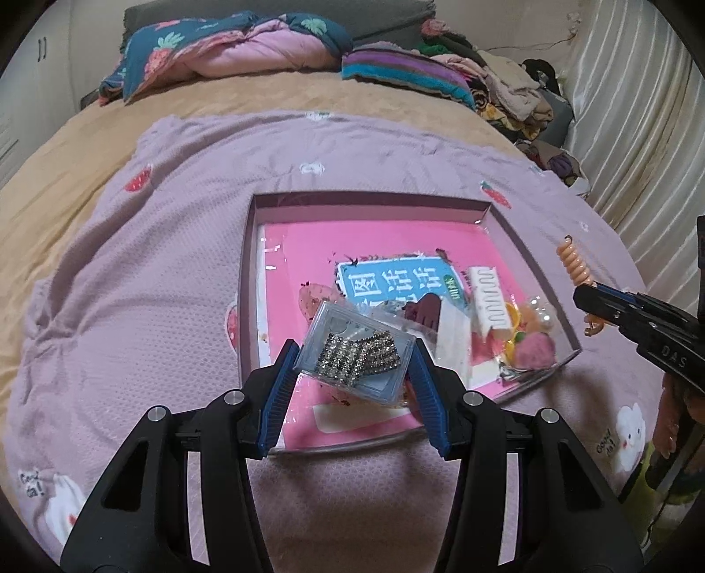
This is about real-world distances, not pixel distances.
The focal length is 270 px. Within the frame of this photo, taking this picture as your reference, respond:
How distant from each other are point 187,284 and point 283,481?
173 mm

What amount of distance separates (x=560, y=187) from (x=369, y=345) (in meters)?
0.779

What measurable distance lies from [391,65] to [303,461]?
118.2cm

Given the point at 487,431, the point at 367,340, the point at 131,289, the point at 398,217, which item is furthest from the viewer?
the point at 398,217

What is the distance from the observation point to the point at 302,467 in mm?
144

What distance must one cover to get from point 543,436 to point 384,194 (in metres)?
0.271

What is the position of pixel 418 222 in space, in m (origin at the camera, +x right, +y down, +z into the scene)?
(0.080, -0.070, 0.316)

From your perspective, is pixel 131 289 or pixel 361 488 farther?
pixel 131 289

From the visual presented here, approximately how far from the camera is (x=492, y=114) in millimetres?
1261

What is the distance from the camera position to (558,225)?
1.319ft

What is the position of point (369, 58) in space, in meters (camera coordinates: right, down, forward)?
(0.070, -0.872, 0.801)

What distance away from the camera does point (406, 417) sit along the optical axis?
0.578ft

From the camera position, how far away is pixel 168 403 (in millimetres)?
147

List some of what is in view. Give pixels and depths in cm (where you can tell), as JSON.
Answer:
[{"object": "lilac strawberry blanket", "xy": [154, 265], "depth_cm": 20.6}, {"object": "spiral tie", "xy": [573, 265]}, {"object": "white comb clip", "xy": [487, 304], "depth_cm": 20.5}, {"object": "shallow pink-lined tray", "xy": [370, 199], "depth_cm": 28.5}, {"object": "blue card", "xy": [397, 282], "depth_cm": 25.0}]

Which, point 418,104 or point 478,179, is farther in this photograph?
point 418,104

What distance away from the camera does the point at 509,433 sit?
6.2cm

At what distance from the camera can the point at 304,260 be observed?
252 millimetres

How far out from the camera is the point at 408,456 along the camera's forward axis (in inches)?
6.23
